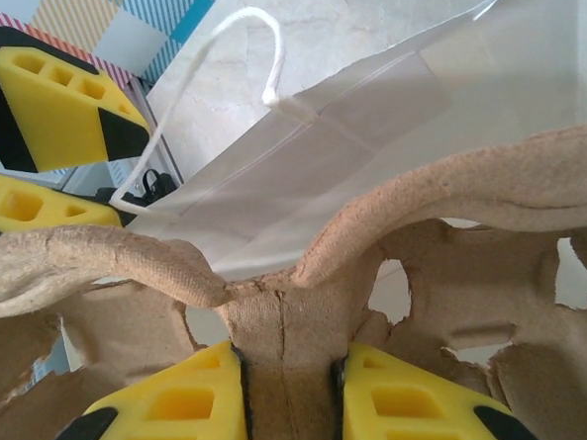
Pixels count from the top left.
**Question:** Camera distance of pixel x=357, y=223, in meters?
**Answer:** 0.066 m

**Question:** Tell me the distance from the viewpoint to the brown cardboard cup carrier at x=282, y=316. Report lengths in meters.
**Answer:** 0.076 m

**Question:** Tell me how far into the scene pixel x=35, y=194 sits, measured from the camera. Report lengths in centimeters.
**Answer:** 12.4 cm

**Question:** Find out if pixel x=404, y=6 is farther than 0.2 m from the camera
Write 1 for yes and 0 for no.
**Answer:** 1

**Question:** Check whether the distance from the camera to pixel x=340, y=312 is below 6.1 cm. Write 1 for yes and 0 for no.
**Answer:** 0

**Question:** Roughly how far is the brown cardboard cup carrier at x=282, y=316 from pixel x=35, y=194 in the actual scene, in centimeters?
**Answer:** 9.9 cm

